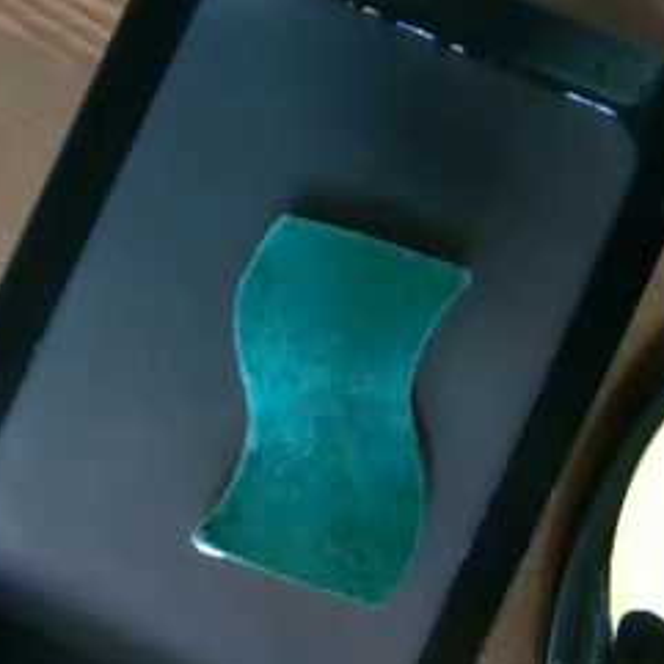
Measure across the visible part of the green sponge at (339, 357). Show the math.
Real span: about 11.4 cm
Opposite edges: (297, 580), (363, 234)
Span in the image = sqrt((363 - 297)^2 + (580 - 234)^2) = 352 px
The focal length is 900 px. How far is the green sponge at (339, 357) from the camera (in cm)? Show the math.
Depth = focal length * real span / span in the image = 900 * 11.4 / 352 = 29.1 cm
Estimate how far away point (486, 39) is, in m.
0.315
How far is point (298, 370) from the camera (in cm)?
29.4
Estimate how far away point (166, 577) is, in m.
0.323
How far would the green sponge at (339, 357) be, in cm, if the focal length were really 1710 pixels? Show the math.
Depth = focal length * real span / span in the image = 1710 * 11.4 / 352 = 55.4 cm
